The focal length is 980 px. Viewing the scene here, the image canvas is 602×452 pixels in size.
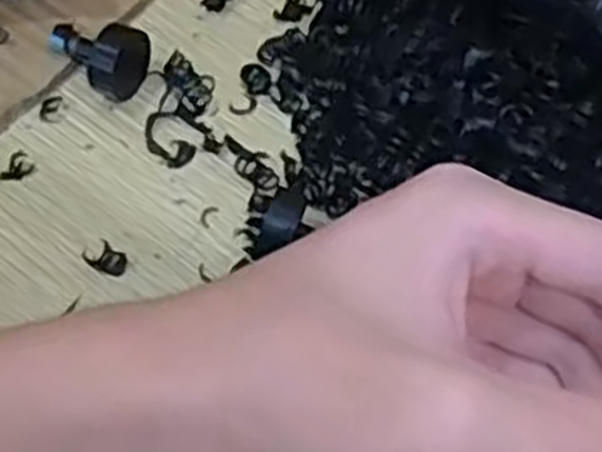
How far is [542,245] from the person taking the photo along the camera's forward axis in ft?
0.734

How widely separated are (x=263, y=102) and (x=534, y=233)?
145 millimetres

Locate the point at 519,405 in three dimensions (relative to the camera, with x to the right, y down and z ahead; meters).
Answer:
(0.043, 0.036, 0.199)

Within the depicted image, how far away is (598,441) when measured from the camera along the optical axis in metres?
0.201

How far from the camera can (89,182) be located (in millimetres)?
322

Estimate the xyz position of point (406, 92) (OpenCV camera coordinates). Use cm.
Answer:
(3.5, -4.5, 33.3)

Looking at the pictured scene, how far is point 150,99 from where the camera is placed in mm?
342

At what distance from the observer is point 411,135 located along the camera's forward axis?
1.069 ft

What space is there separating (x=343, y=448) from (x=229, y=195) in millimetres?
139

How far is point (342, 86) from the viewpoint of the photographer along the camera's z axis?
34.0 cm

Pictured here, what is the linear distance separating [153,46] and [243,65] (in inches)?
1.29

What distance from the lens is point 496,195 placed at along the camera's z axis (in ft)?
0.730

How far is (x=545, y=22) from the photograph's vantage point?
321mm

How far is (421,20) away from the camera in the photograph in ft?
1.105

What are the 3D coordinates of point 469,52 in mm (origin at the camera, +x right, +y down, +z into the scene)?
(54, -57, 326)

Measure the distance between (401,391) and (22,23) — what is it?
22.0cm
